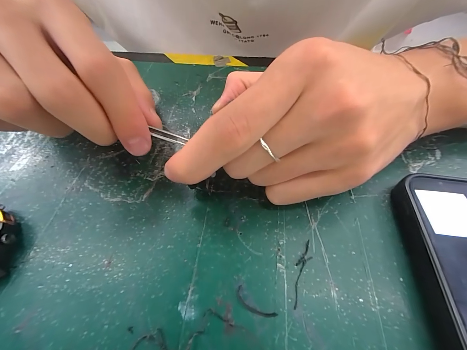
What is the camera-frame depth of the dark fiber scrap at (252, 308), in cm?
8.9
